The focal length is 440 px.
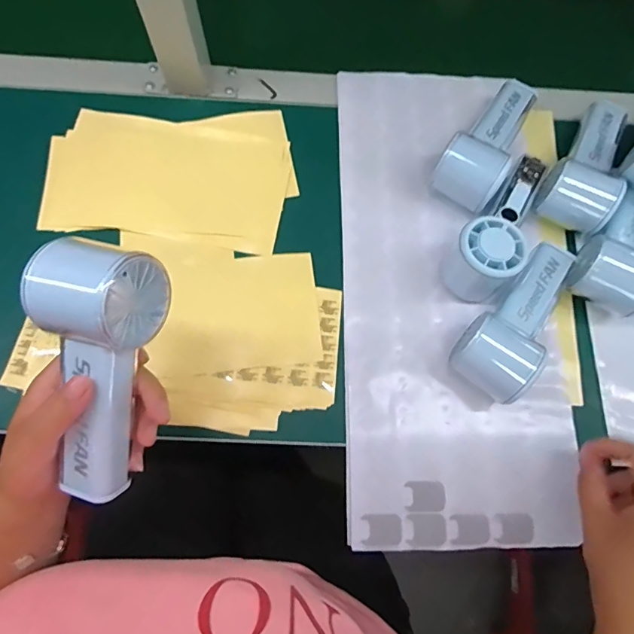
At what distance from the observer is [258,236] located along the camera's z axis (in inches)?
16.77

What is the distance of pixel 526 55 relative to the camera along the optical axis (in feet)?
2.063

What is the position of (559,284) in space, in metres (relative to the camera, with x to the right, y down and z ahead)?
(0.213, -0.029, 0.388)

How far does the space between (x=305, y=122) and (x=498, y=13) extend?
362 millimetres

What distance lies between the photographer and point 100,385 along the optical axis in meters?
0.257

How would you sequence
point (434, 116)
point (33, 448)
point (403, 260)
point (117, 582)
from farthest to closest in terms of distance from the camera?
point (434, 116), point (403, 260), point (117, 582), point (33, 448)

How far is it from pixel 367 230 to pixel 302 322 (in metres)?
0.114

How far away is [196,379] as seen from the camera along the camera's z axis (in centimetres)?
37.9

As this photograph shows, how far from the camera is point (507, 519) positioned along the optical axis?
368mm

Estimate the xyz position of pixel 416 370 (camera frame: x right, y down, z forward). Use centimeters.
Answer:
(9.0, 4.9, 39.9)

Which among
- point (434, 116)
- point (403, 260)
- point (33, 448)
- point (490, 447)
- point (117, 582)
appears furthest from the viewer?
point (434, 116)

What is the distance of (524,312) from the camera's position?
37.5cm

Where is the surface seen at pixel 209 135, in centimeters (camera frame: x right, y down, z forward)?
(-11.2, -19.0, 46.1)

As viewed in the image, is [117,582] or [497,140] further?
[497,140]

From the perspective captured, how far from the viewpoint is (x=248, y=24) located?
604 mm

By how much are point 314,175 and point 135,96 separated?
0.691 ft

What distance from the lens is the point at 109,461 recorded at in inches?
10.61

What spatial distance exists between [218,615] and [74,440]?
132 mm

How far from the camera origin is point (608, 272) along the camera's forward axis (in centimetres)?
39.2

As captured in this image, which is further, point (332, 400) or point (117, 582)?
point (332, 400)

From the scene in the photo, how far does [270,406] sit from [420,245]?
20.9 cm

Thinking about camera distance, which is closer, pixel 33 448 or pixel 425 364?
pixel 33 448

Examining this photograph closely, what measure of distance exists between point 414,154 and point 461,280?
151 mm
